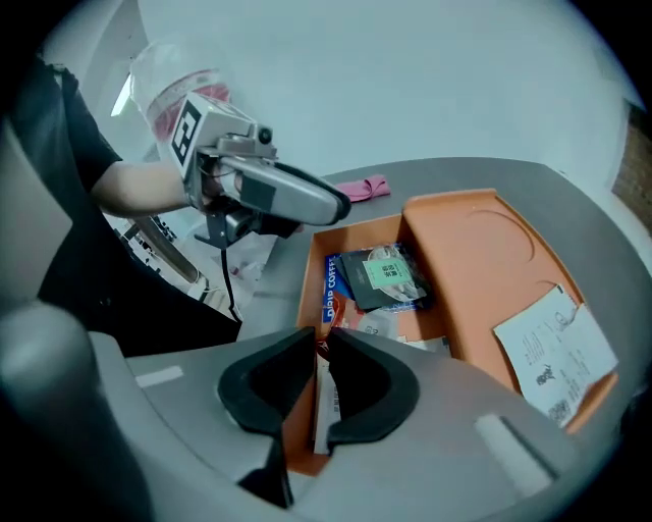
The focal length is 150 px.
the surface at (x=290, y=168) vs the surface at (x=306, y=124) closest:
the surface at (x=290, y=168)
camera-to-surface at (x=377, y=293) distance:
6.6 inches
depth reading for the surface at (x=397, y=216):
7.0 inches
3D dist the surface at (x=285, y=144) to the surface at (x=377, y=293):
22.9 inches
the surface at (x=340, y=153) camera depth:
19.4 inches
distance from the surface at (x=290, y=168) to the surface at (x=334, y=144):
17.2 inches
